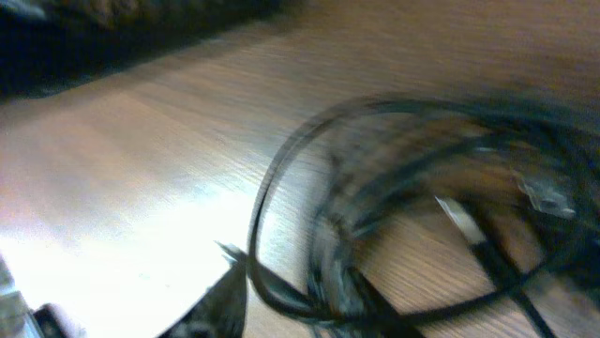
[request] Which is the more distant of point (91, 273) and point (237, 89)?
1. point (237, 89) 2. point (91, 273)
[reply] 2. point (91, 273)
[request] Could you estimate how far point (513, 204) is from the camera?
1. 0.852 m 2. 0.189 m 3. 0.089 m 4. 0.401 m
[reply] 3. 0.089 m
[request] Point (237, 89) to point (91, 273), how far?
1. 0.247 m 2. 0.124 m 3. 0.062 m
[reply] 1. 0.247 m
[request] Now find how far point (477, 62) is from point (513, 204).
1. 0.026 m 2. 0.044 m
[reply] 2. 0.044 m
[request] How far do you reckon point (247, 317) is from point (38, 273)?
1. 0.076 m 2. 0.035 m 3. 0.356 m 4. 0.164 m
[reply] 3. 0.356 m
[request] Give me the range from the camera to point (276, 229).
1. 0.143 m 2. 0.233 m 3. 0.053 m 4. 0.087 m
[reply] 1. 0.143 m
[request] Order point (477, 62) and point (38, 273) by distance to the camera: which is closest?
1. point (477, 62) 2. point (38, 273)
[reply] 1. point (477, 62)
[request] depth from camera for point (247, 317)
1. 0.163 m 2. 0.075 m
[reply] 1. 0.163 m
